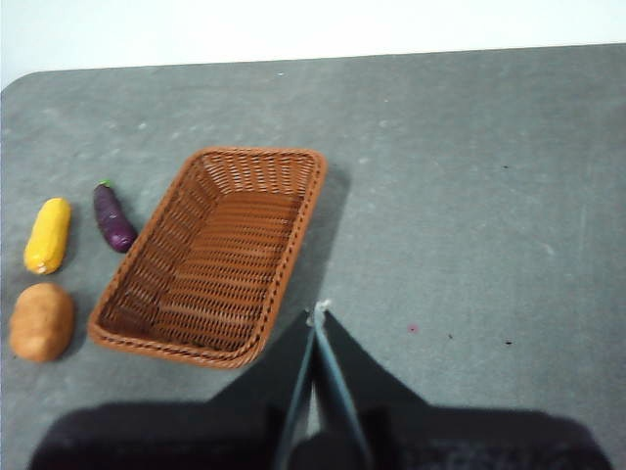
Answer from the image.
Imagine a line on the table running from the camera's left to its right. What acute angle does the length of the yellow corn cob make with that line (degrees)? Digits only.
85
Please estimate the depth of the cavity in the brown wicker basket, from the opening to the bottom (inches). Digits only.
2
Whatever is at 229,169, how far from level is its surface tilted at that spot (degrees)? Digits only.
75
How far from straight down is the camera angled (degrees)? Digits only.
40
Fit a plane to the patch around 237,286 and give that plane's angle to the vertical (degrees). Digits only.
89
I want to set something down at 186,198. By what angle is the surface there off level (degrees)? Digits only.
73
